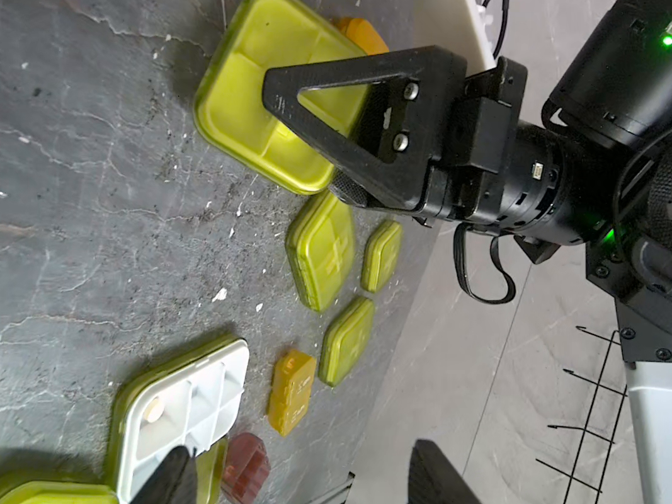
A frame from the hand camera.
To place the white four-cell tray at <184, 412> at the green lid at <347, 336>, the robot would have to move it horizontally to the right in the image.
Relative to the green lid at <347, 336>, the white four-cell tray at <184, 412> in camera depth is closer.
